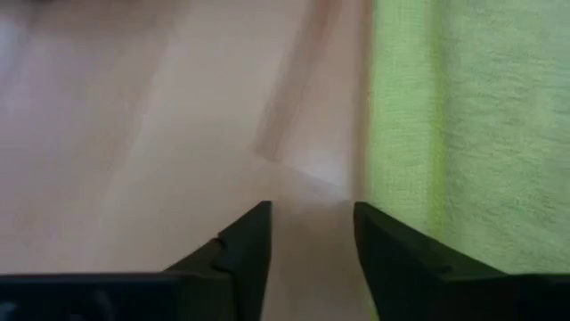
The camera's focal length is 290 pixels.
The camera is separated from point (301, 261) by 11.1 cm.
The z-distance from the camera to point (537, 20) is 12.8 cm.
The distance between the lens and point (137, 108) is 10.6 cm.
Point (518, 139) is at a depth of 12.2 cm.
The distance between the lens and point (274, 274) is 10.9 cm.
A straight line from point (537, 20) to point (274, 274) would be 15.9 cm long.
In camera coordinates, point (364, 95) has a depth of 11.9 cm.
